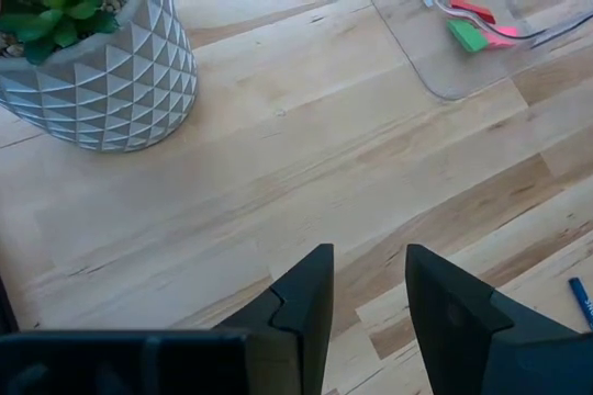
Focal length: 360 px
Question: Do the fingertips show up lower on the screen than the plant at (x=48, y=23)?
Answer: yep

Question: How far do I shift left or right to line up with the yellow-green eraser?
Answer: 114 mm to the right

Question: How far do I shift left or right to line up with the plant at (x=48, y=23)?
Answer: 151 mm to the left

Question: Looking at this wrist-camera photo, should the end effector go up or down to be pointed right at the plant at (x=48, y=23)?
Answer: up

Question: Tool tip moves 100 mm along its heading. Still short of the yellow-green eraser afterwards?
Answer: yep

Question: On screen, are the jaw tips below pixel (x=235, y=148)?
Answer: yep

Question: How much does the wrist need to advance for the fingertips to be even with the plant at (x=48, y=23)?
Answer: 90 mm

